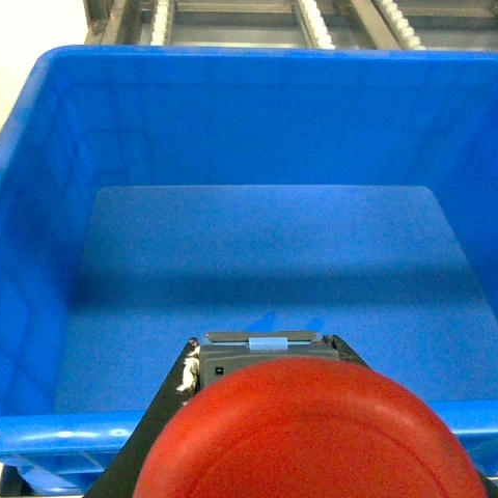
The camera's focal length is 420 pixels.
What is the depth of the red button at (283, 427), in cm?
6.8
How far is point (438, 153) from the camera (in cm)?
44.6
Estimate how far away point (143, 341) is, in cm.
36.4
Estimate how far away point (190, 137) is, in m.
0.413
